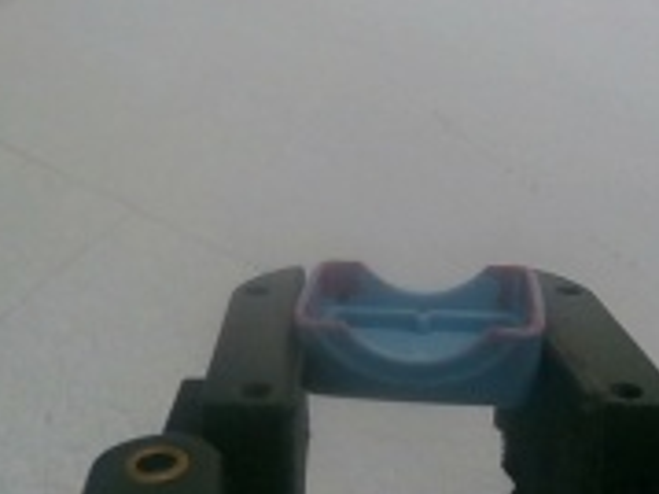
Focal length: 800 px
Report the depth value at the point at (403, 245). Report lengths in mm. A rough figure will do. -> 201 millimeters
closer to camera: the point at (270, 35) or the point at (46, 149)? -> the point at (46, 149)
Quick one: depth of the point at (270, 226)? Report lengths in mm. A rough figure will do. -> 201 millimeters
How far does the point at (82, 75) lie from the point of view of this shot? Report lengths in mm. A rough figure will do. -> 243 millimeters
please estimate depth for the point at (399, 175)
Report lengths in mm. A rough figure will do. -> 221 millimeters
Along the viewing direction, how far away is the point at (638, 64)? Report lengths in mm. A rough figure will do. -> 280 millimeters
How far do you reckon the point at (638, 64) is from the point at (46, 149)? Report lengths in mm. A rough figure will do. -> 198 millimeters
